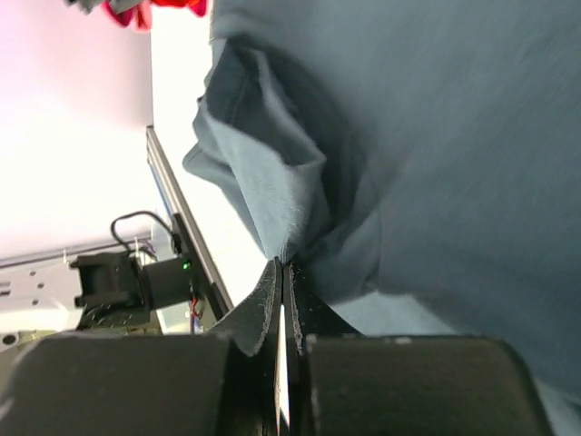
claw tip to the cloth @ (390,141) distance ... 0.068 metres.
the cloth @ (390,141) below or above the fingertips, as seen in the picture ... Above.
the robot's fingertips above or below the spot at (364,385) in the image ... Above.
